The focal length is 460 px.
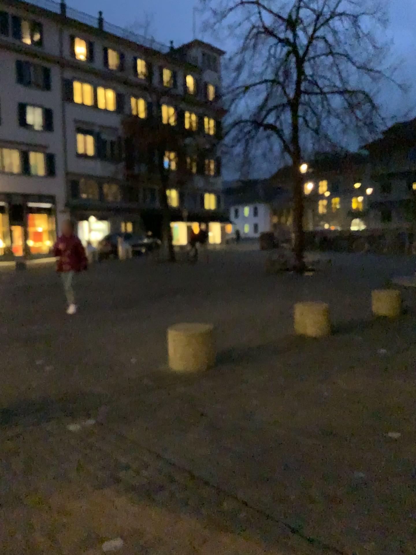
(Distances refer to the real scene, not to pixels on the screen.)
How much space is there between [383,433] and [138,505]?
181 centimetres

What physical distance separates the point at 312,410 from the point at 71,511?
2.05 metres

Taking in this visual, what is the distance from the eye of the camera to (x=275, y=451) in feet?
9.75

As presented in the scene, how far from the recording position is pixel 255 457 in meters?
2.88

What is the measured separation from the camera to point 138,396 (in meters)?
3.98

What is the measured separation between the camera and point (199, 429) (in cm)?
331

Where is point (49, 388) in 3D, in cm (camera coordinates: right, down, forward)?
(-141, 104, 416)

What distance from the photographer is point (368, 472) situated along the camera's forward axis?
270 cm

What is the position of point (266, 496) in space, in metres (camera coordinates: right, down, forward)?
(0.31, 1.18, 2.45)

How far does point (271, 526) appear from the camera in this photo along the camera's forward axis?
2191mm

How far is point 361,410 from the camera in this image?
3.67 metres

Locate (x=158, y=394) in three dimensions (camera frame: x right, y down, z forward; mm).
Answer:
(-425, 1069, 4039)

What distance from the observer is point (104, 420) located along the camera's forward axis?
3.44m

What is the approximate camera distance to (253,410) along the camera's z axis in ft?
12.1

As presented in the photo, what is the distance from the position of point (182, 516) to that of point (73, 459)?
2.96ft
